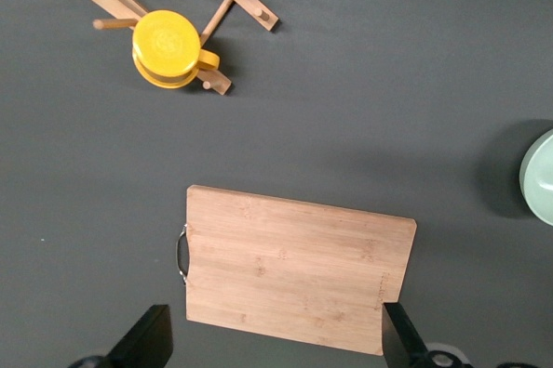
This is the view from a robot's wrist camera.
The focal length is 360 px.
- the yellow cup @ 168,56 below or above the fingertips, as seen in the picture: above
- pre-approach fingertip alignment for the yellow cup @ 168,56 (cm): 13 left, 18 up
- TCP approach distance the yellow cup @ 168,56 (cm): 23
